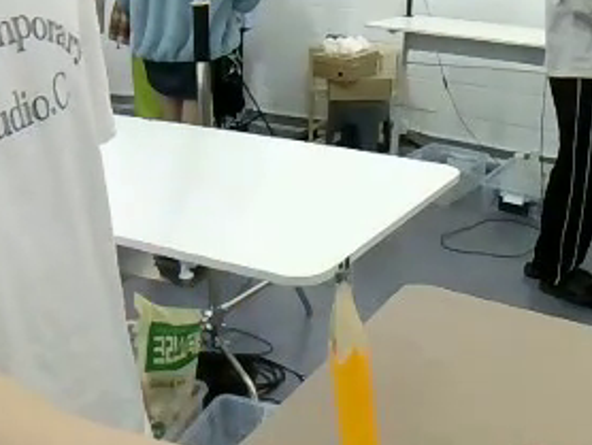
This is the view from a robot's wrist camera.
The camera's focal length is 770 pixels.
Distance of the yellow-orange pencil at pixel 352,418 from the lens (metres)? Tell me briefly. Measured from the camera, the yellow-orange pencil at pixel 352,418 is 0.14 metres away.
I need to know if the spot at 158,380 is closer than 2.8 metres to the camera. yes
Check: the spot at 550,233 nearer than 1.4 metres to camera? no
